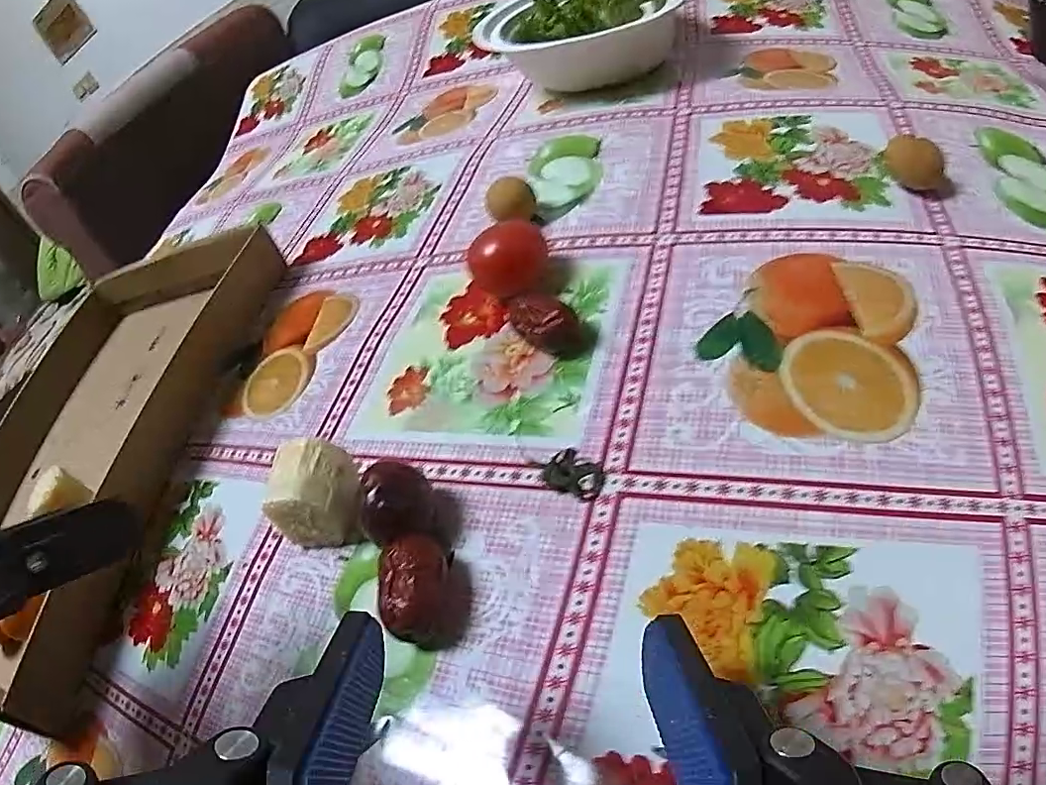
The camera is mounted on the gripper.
### What's the span of the wrinkled date seen at column 412, row 572 along its longest direction (centimeters)?
3.1

### What's the wrinkled date seen at column 412, row 572's width (centimeters)?
1.9

### What's the distance to the wrinkled date seen at column 412, row 572 from the camera position (centimeters)?
16.8

### How far is the tomato from me, looking through this camera (centimeters)?
23.2

